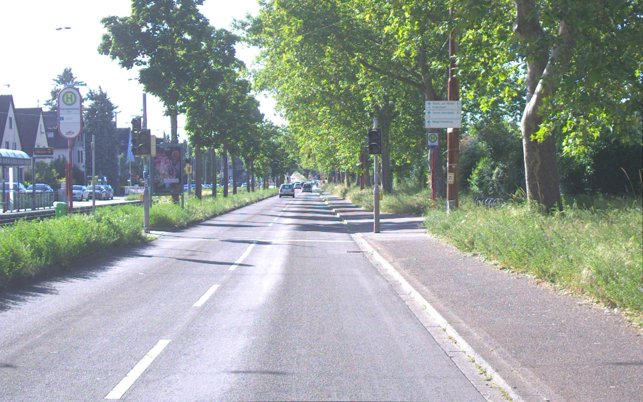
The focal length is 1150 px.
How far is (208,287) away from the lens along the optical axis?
1609 centimetres

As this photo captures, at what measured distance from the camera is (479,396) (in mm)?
8289

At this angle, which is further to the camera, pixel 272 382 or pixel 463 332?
pixel 463 332

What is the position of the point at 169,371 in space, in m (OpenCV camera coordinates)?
(-1.21, 1.40, 9.27)

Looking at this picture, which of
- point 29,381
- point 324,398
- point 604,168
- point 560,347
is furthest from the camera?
point 604,168

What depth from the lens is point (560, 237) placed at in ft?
54.9

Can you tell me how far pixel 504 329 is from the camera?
11.1 metres

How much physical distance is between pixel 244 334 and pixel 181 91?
3567 cm

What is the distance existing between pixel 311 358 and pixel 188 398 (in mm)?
1958

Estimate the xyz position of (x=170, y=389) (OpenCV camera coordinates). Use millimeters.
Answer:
(-1103, 1415, 8493)

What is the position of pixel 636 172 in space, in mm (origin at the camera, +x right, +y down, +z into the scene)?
(12211, -958, 44258)

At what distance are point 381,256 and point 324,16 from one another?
20.0 metres

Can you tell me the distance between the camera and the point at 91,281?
17.2 meters

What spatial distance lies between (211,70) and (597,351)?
129 ft

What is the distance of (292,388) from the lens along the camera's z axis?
28.2 ft

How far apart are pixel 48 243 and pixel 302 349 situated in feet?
30.6

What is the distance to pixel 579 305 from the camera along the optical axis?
12.8m

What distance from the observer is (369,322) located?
496 inches

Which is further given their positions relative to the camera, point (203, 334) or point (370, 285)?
point (370, 285)

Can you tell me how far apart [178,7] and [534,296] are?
1380 inches

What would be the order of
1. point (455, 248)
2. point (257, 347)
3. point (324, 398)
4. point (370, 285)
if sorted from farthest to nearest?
1. point (455, 248)
2. point (370, 285)
3. point (257, 347)
4. point (324, 398)

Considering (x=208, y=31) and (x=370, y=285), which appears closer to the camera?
(x=370, y=285)

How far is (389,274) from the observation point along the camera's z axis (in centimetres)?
1870
